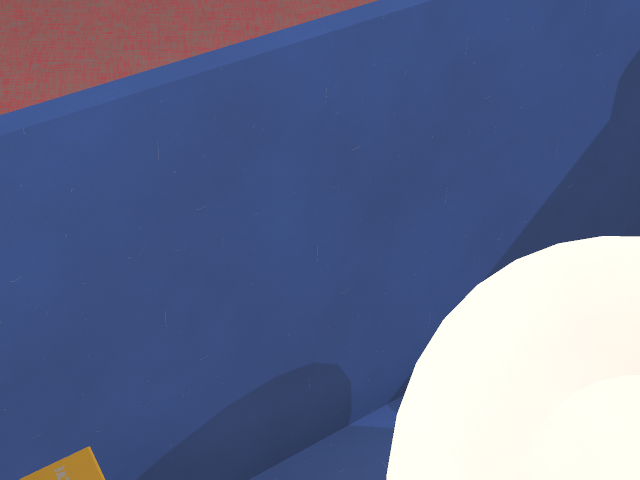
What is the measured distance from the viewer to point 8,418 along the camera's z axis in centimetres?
41.4

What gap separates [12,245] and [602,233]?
0.358 m

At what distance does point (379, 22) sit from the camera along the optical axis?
0.433 metres

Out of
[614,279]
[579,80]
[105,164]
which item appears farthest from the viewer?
[579,80]

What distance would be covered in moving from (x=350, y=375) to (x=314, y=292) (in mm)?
66

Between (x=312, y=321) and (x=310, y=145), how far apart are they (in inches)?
3.61

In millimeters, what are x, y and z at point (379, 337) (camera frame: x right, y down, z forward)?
(28, 46, 540)

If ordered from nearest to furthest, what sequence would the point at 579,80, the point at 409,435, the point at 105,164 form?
the point at 105,164, the point at 409,435, the point at 579,80

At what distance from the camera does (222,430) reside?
0.498 metres

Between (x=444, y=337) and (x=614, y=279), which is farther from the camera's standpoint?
(x=614, y=279)

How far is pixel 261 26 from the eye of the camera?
2.334 m

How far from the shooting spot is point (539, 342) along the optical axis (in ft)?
1.539

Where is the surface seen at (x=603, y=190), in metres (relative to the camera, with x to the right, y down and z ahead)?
(0.149, -0.026, 0.605)

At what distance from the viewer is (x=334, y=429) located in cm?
55.5

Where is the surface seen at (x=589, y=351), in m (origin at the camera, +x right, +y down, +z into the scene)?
(0.112, 0.046, 0.479)

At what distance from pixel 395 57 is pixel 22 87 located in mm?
1749

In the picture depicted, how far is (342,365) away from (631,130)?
0.648 feet

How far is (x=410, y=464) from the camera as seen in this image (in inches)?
16.37

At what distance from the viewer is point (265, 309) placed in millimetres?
475

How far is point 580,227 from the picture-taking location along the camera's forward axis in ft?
1.997

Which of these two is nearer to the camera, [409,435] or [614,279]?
[409,435]

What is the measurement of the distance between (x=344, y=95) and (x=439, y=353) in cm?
10.5
